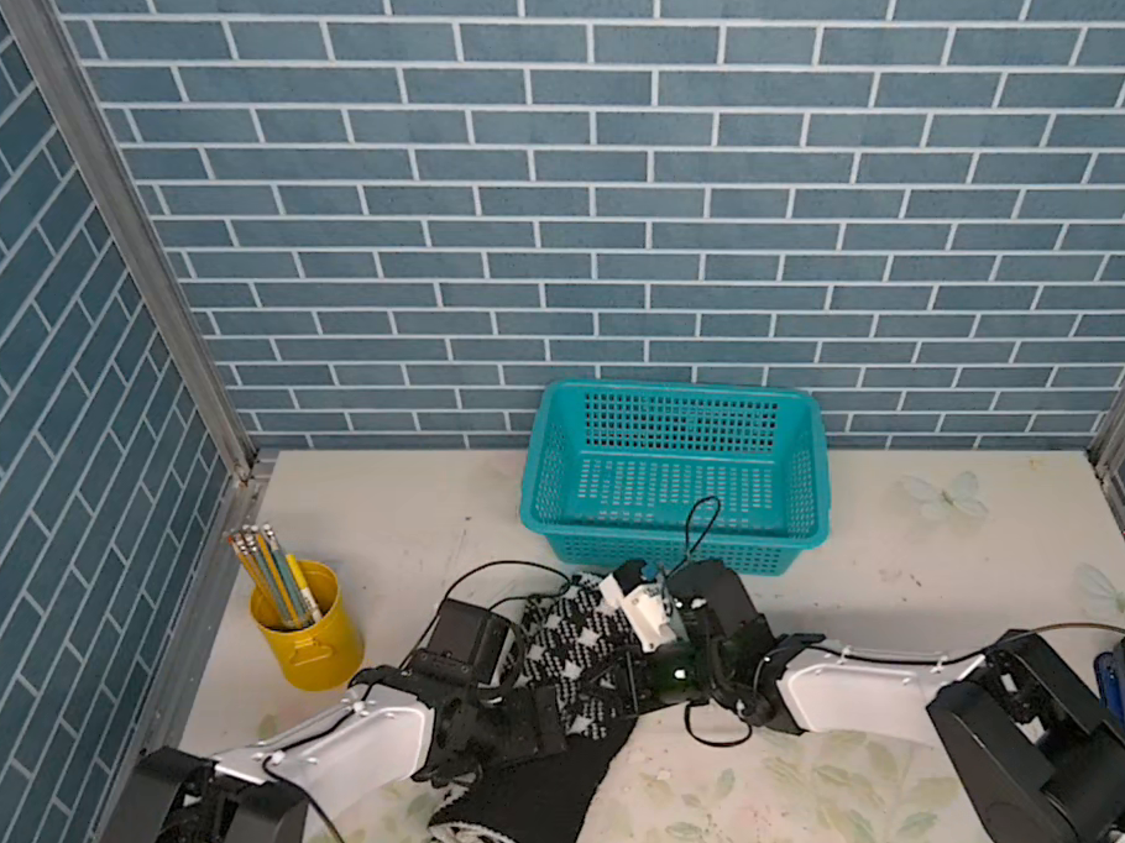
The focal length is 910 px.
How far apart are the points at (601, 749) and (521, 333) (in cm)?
51.7
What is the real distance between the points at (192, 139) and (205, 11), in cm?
13.5
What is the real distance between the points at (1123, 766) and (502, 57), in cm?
80.1
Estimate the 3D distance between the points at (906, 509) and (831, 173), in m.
0.443
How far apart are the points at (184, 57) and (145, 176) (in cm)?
14.5
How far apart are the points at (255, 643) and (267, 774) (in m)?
0.496
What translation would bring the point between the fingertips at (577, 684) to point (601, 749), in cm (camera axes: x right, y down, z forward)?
2.5, 6.4, -1.4
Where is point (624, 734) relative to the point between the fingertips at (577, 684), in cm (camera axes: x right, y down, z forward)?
4.8, 5.2, -0.2
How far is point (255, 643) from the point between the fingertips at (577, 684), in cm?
34.2
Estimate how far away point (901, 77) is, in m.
0.885
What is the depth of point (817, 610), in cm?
107.4
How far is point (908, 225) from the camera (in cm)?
100.8
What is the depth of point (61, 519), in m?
0.889
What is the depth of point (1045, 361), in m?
1.157
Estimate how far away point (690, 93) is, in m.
0.896
